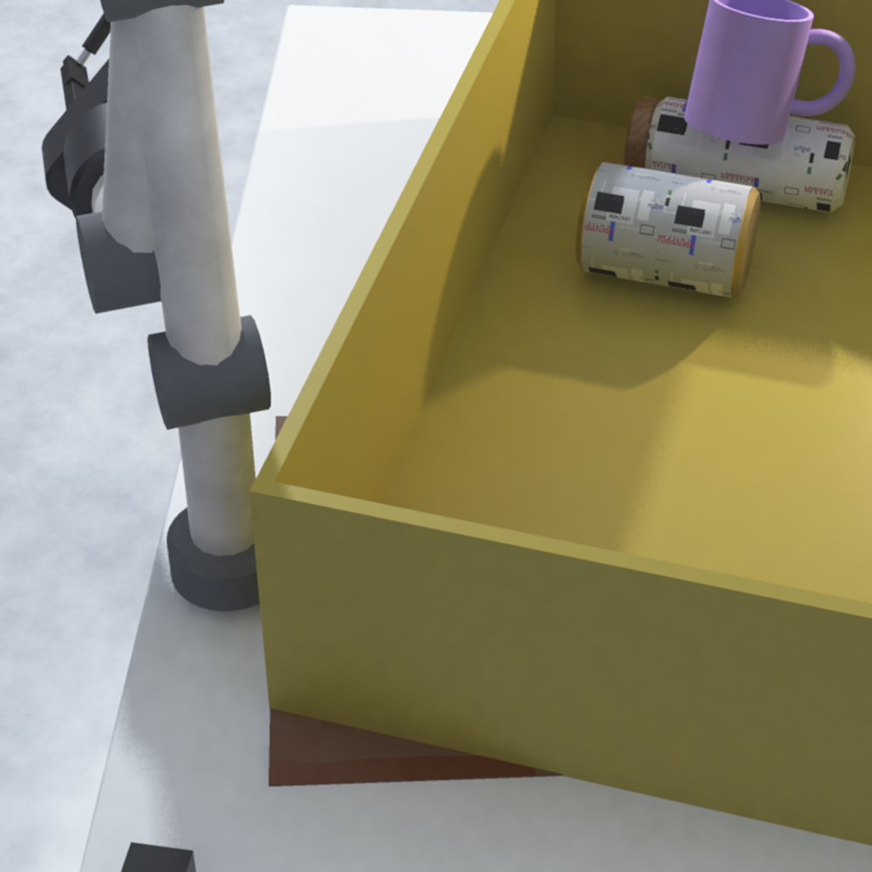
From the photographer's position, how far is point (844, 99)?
1.615m

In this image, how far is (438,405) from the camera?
1.467 metres

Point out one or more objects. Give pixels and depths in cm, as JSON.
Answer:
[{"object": "plug", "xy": [94, 40], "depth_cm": 148.5}, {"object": "can", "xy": [667, 229], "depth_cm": 149.9}]

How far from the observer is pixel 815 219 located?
5.259 ft

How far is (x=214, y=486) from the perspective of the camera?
50.66 inches

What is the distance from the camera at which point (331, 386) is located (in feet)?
4.098

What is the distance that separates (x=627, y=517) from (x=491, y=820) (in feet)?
0.785

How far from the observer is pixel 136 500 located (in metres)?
2.297

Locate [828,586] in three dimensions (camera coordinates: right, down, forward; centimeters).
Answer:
(22.9, 8.8, 134.8)

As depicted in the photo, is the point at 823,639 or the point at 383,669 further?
the point at 383,669

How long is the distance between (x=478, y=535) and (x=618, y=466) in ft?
0.962

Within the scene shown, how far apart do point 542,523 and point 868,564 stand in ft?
0.636

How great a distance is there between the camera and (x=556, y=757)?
1.242 meters

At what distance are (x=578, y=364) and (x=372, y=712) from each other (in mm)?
329

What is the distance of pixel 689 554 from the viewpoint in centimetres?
136.8

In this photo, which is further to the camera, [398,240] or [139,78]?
[398,240]

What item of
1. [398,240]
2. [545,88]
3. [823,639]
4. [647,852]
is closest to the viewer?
[823,639]

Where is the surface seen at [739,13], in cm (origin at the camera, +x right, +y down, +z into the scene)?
(19.7, -27.3, 149.8)
